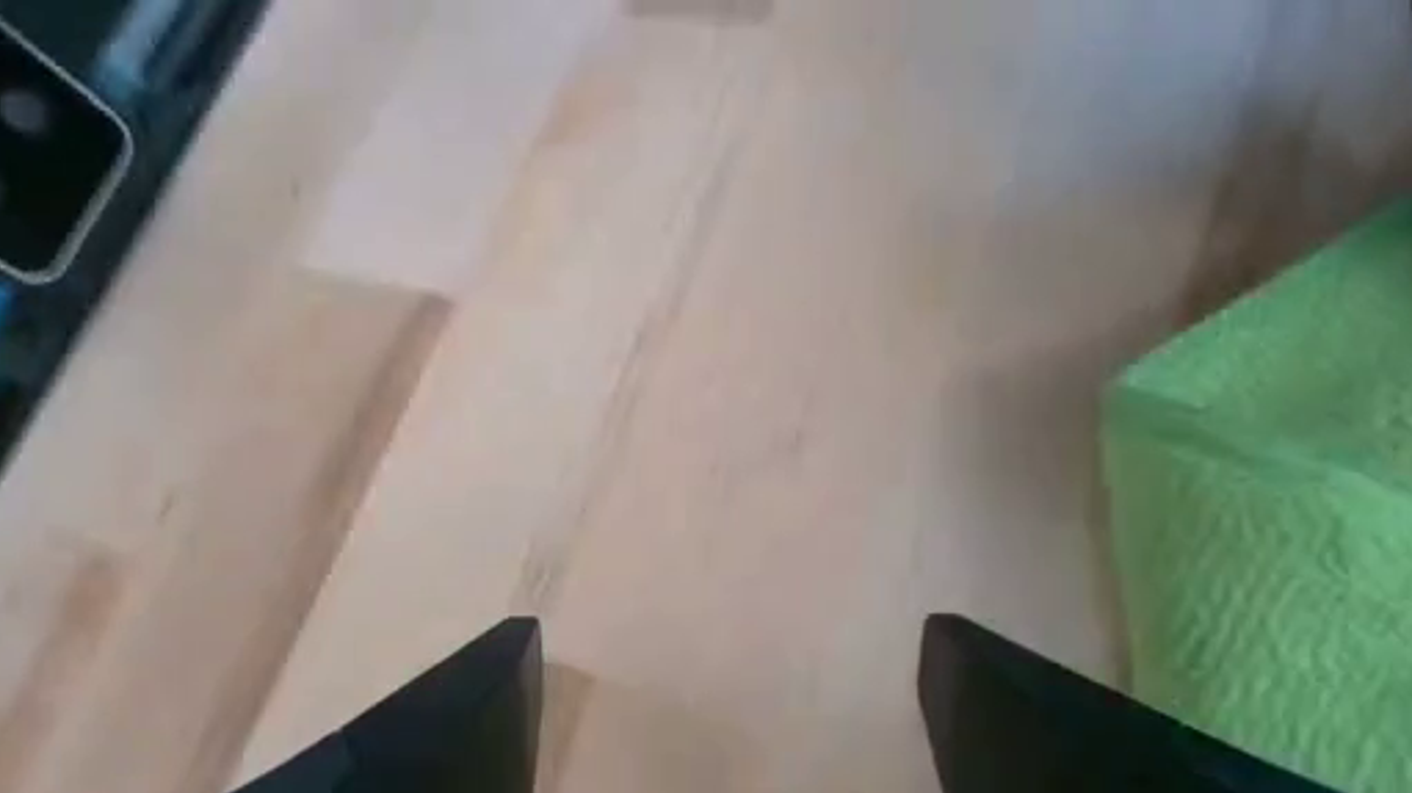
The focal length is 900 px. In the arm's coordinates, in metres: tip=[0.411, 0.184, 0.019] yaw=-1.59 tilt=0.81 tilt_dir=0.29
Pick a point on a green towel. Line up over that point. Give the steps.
Green towel: at (1313, 446)
Where the gripper would land: (780, 692)
Offset right in the picture ≈ 0.074 m
Offset up in the picture ≈ 0.026 m
Picture right, in the arm's axes = (cos(yaw), sin(yaw)) = (cos(-1.59), sin(-1.59)) = (-0.019, -1.000)
Picture up, in the arm's axes = (-sin(yaw), cos(yaw)) = (1.000, -0.019)
Move = offset right × picture right + offset up × picture up = 0.074 × (-0.019, -1.000) + 0.026 × (1.000, -0.019) = (0.025, -0.074) m
New position = tip + move = (0.411, 0.184) + (0.025, -0.074) = (0.436, 0.110) m
Length of the move = √(0.025² + (-0.074)²) = 0.078 m
Lined up before moving (within 0.02 m)? 0.078 ≥ 0.02, so no
